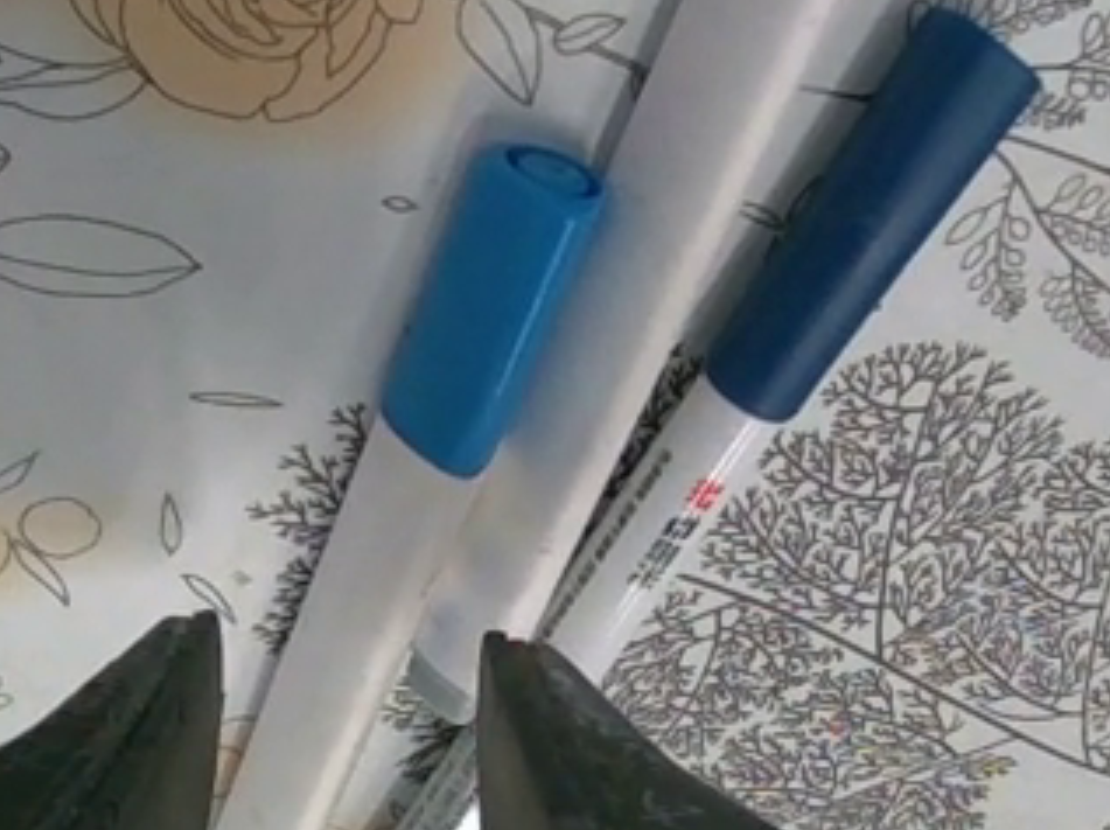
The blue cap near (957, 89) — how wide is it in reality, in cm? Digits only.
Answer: 1.1
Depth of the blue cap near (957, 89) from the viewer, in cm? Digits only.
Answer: 13.3
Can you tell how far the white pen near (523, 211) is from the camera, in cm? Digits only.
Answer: 13.3
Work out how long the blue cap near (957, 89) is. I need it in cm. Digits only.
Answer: 4.1
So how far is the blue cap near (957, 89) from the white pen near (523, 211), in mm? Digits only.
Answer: 40
